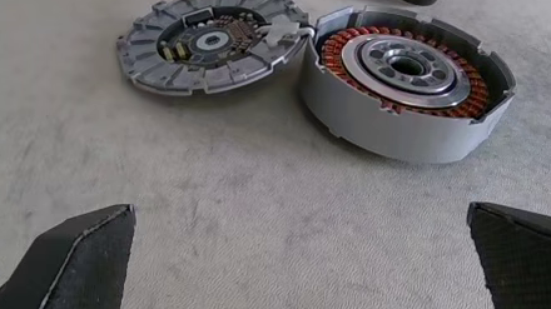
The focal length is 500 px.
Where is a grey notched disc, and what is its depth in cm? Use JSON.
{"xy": [219, 39], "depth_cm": 24.0}
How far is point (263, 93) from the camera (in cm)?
23.3
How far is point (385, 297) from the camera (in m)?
0.158
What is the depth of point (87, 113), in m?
0.206
